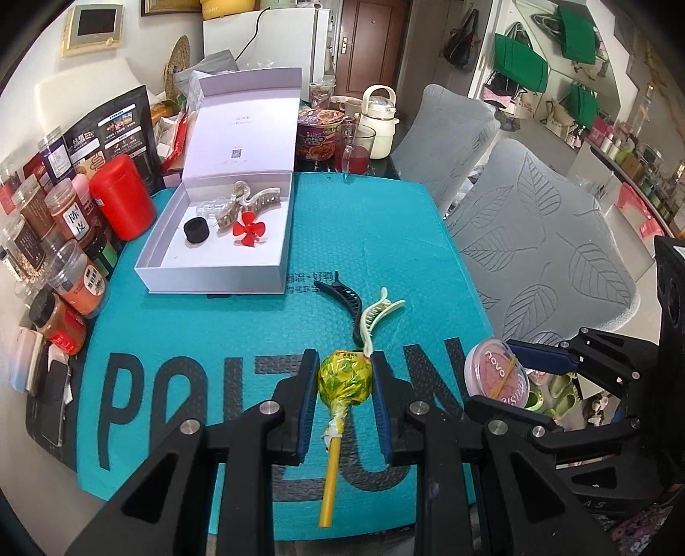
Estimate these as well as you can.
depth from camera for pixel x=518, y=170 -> 16.1 inches
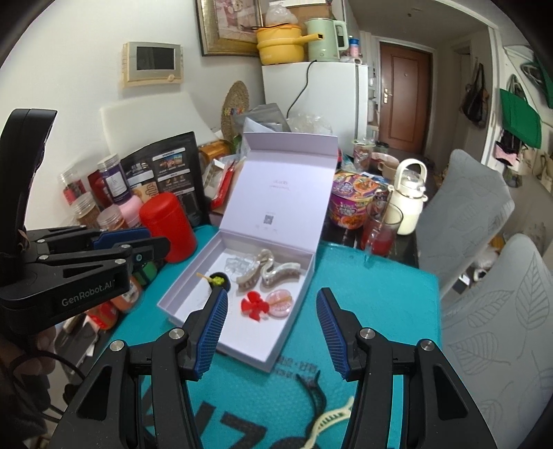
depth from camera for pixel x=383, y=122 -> 115.3 inches
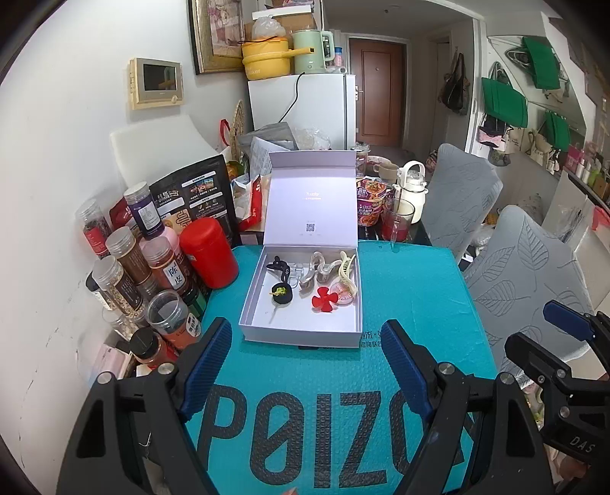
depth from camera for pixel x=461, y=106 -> 54.7 inches
